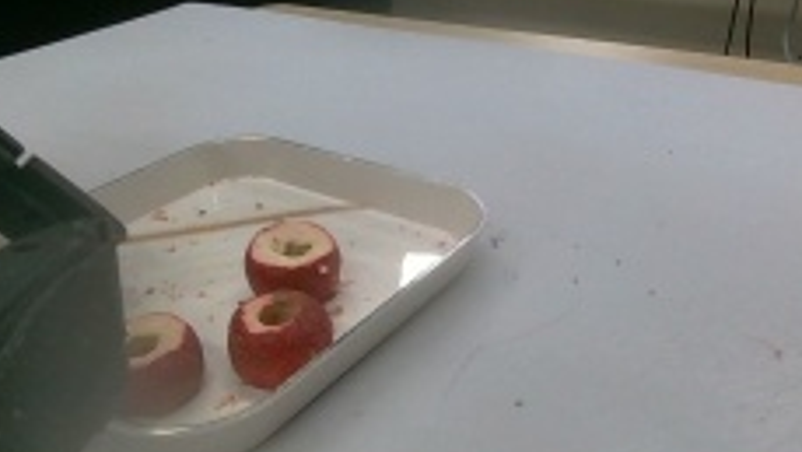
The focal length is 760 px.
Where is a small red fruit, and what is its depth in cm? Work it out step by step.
Pixel: (278, 334)
Opposite edges: (235, 365), (314, 301)
Apparent size = sqrt((314 - 235)**2 + (365 - 301)**2) = 102 px
Physical size ~ 2.8 cm
Distance = focal length * physical size / apparent size = 760 * 2.8 / 102 = 20.9 cm
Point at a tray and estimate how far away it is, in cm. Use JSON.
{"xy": [190, 204], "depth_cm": 32.2}
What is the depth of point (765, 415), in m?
0.194
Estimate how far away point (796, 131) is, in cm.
34.9
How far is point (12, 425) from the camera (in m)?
0.066
